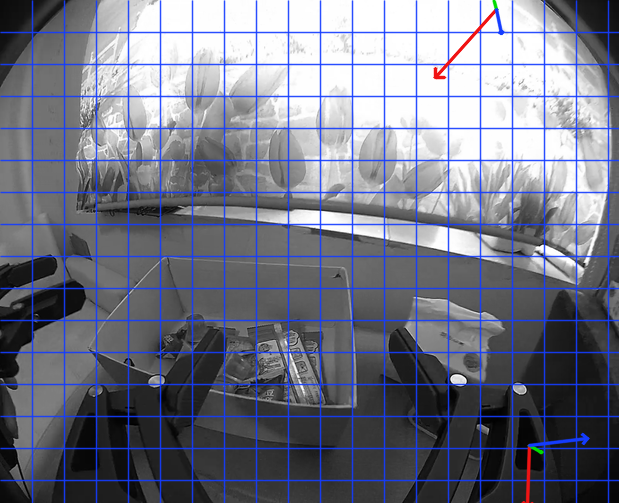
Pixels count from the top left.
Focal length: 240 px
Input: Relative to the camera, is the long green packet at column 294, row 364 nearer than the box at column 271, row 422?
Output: No
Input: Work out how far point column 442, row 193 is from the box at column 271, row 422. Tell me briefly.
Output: Best guess: 0.40 meters.
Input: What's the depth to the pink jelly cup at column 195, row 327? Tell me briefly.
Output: Around 0.32 meters.
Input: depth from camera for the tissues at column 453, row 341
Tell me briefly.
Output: 0.25 meters, roughly.
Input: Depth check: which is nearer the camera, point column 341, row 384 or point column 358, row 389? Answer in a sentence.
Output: Point column 341, row 384 sits closer.
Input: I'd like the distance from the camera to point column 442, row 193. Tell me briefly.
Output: Maybe 0.33 meters.
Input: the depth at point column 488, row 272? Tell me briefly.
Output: 0.36 meters, roughly.
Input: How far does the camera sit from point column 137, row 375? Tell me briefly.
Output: Estimated at 0.17 meters.
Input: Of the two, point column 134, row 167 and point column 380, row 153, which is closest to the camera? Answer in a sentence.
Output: Point column 380, row 153 is nearer.
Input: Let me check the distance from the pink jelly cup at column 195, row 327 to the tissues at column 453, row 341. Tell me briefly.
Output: Close to 0.36 meters.
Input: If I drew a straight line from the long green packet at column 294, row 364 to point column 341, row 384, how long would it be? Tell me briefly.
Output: ~0.07 meters
